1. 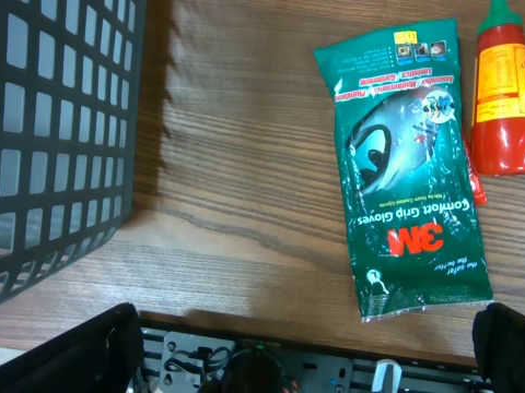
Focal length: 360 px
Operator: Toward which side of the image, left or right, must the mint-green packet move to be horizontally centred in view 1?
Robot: Left.
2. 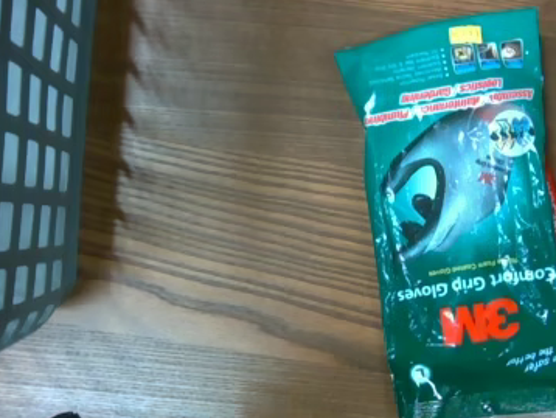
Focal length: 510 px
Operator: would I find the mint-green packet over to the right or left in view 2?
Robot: Right.
